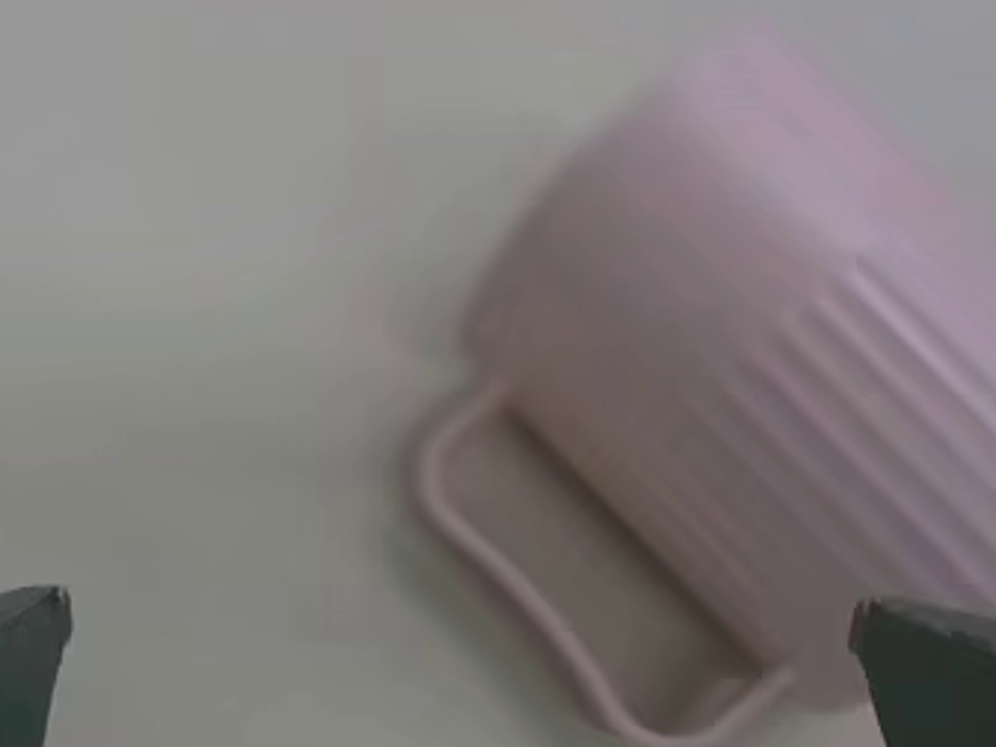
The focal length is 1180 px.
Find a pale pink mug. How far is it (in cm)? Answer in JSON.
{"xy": [742, 315], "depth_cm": 18.0}
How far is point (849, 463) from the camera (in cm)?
17.8
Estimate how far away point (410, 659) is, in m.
0.196
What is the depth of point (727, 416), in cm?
18.5
